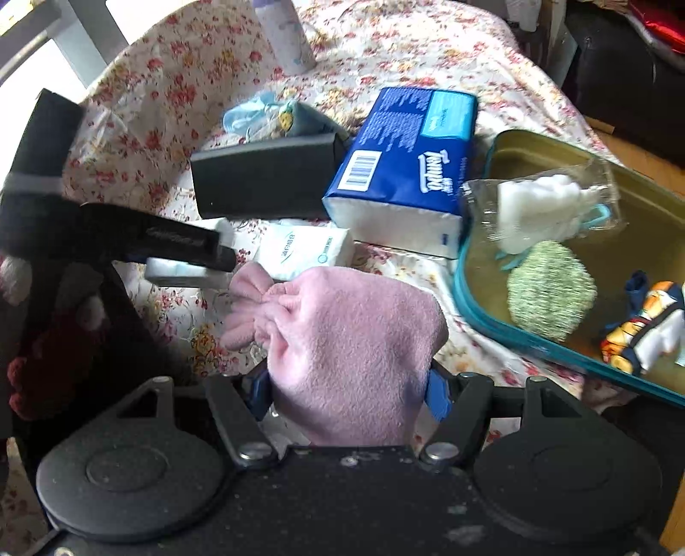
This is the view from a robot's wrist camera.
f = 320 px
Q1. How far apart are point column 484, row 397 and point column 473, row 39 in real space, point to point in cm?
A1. 56.8 centimetres

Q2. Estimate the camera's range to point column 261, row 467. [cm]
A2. 5.2 centimetres

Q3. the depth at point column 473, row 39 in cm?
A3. 39.3 centimetres

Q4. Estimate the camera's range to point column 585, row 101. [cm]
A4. 69.1 centimetres

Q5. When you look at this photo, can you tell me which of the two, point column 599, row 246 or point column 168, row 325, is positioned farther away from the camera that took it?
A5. point column 168, row 325

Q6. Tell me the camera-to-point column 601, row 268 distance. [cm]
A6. 20.7 centimetres

